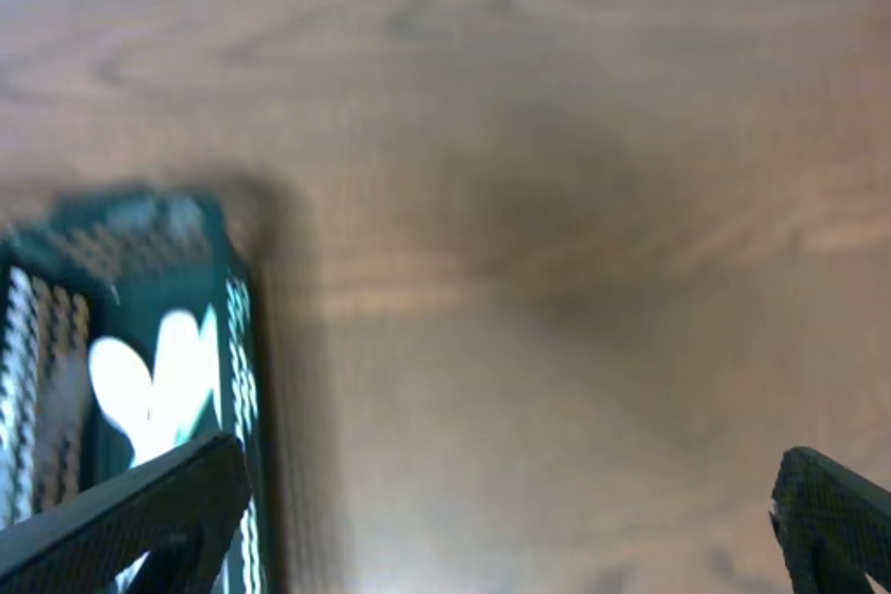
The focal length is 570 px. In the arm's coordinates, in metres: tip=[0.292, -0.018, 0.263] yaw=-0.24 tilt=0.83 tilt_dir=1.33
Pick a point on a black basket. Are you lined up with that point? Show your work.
Black basket: pixel (125, 257)
Where the gripper would land if lowered straight down: (503, 509)
Offset right in the image ≈ -0.245 m
Offset up in the image ≈ 0.146 m
Image right, in the arm's axes = (cos(yaw), sin(yaw)) = (cos(-0.24), sin(-0.24)) = (0.971, -0.238)
Image up, in the arm's axes = (-sin(yaw), cos(yaw)) = (0.238, 0.971)
Move = offset right · image right + offset up · image up = -0.245 · (0.971, -0.238) + 0.146 · (0.238, 0.971) = (-0.203, 0.200) m
Target = tip + move = (0.292, -0.018) + (-0.203, 0.200) = (0.089, 0.182) m
Distance to move = √((-0.203)² + 0.200²) = 0.285 m
Lined up (within 0.02 m)? 0.285 ≥ 0.02, so no
